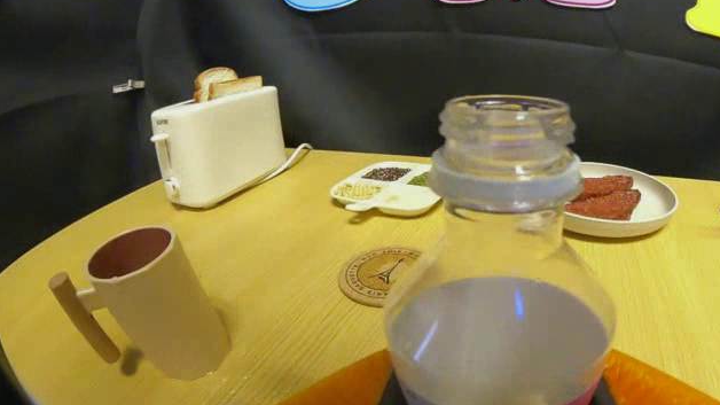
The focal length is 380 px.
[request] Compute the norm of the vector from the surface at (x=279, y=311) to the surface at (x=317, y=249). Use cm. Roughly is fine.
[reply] Roughly 10 cm in a straight line.
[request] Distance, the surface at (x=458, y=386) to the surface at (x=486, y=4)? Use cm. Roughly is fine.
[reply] 72 cm
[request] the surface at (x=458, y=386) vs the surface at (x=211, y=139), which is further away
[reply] The surface at (x=211, y=139) is further away.
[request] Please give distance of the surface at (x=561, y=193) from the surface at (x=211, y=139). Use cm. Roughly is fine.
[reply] Estimated: 54 cm.
